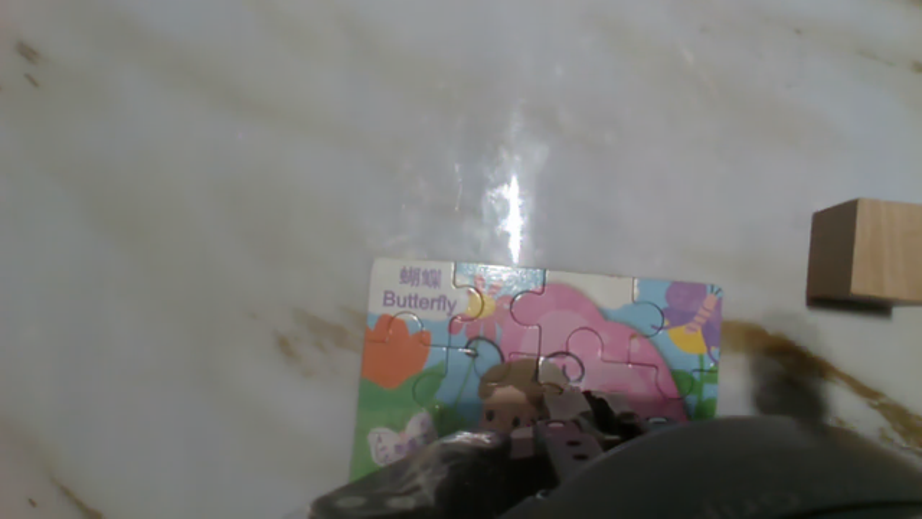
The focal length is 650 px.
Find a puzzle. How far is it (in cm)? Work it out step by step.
Position in the image: (487, 333)
Edges: (362, 368), (716, 387)
Apparent size = sqrt((716 - 362)^2 + (387 - 368)^2) = 355 px
True size ≈ 12.0 cm
Distance = focal length * true size / apparent size = 650 * 12.0 / 355 = 22.0 cm
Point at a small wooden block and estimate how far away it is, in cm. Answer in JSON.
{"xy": [866, 235], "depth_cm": 19.7}
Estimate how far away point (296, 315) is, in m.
0.227
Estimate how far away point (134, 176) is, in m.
0.232
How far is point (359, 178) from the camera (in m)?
0.231
